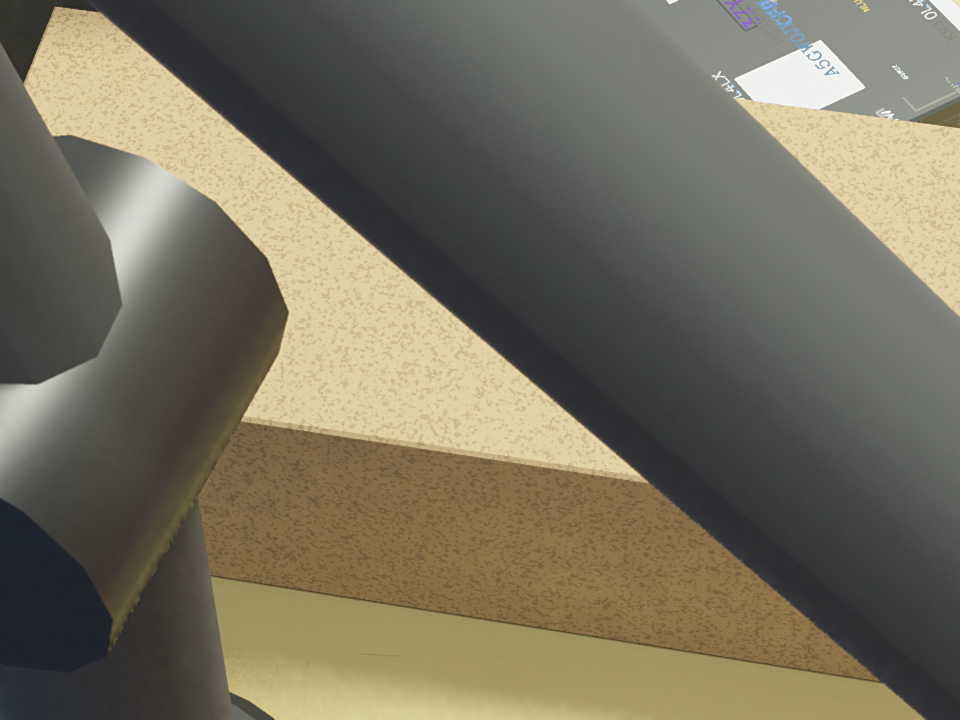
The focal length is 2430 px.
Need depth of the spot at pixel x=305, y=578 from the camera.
Approximately 53.5 centimetres.
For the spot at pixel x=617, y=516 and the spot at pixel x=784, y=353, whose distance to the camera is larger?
The spot at pixel x=617, y=516, by depth.
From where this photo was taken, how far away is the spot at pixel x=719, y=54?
Looks like 60.4 centimetres.
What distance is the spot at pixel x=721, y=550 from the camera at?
It's 49.6 centimetres away.
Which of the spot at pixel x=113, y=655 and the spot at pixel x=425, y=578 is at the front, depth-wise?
The closer one is the spot at pixel x=113, y=655.
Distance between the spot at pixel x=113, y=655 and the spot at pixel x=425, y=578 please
~15.5 centimetres
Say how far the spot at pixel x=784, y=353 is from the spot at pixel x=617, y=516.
About 22.0 centimetres apart.
